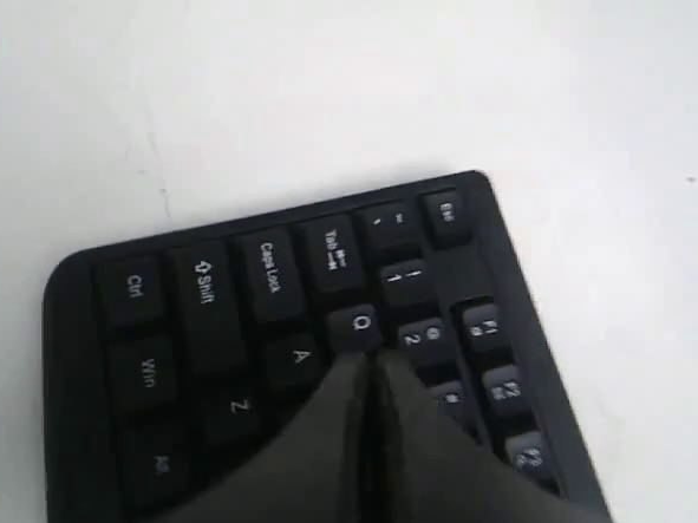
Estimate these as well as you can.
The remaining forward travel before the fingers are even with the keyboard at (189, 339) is 4.1 centimetres.
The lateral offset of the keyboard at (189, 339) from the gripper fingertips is 4.8 centimetres left.
